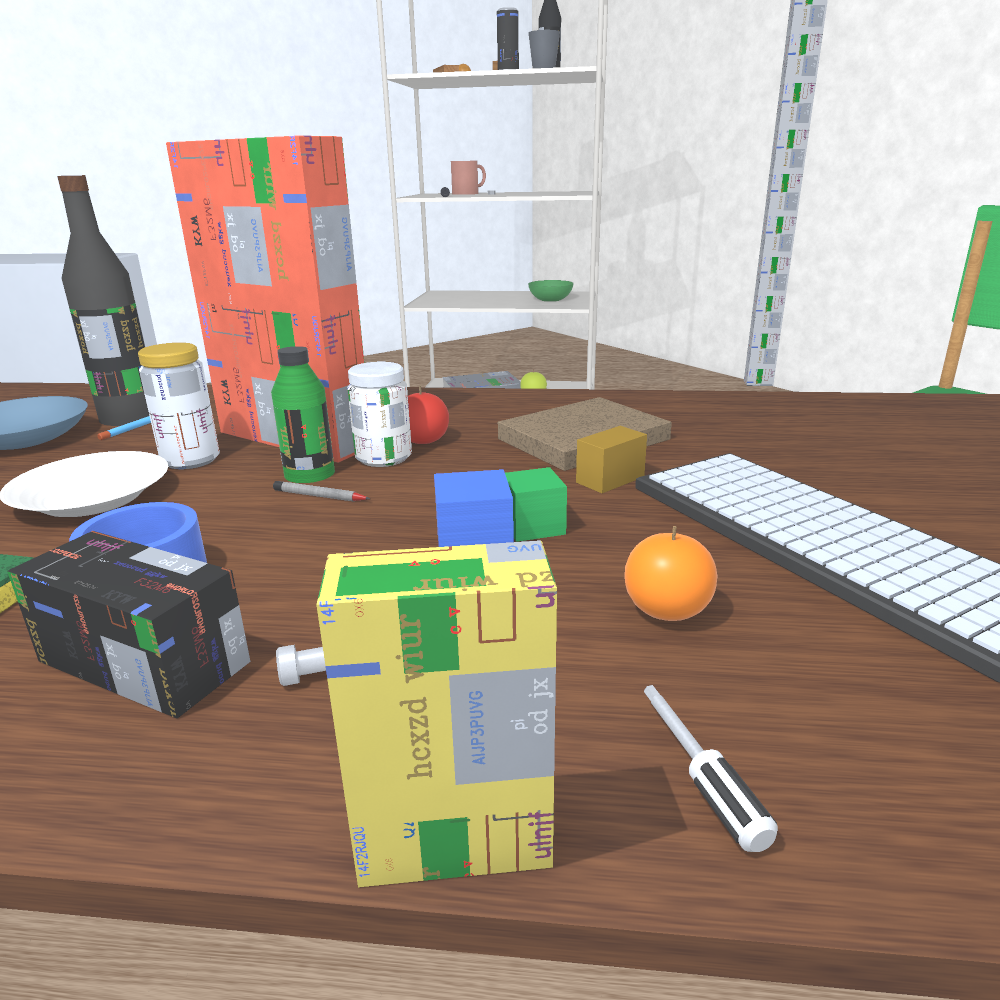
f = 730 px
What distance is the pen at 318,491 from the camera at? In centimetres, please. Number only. 73.9
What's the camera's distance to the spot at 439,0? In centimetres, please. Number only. 362.1
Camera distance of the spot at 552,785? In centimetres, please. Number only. 32.6
